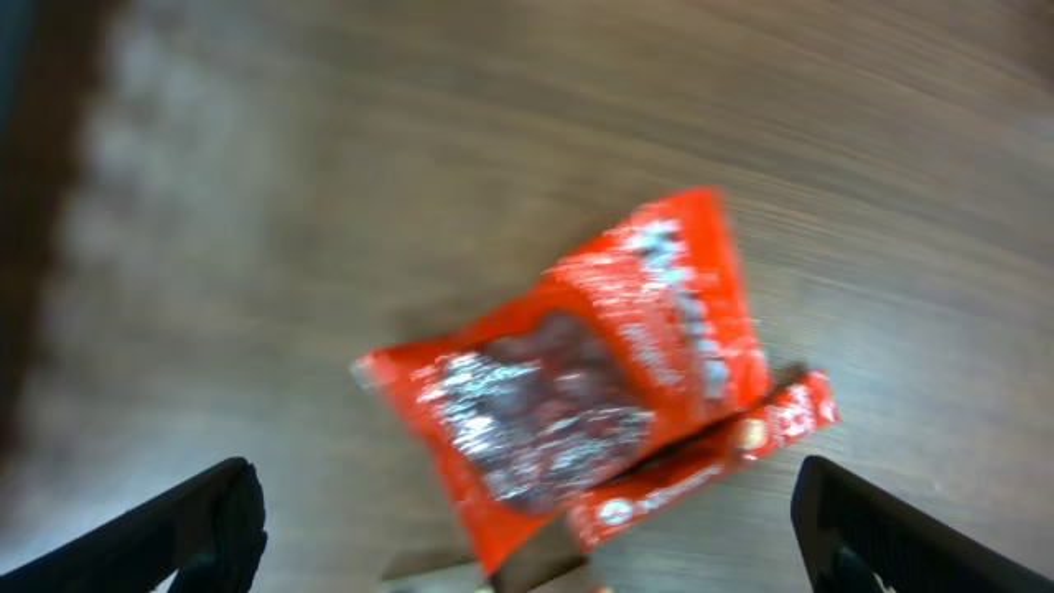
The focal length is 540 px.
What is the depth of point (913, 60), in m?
0.280
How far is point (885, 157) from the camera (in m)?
0.283
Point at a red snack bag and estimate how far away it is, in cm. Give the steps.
Position in the image: (613, 361)
Edge pixels: (435, 459), (737, 267)
Size in pixels = √((737 - 435)² + (459 - 267)²) = 358 px
Actual size ≈ 15.3 cm
Depth = focal length × actual size / size in pixels = 540 × 15.3 / 358 = 23.1 cm
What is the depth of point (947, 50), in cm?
28.4
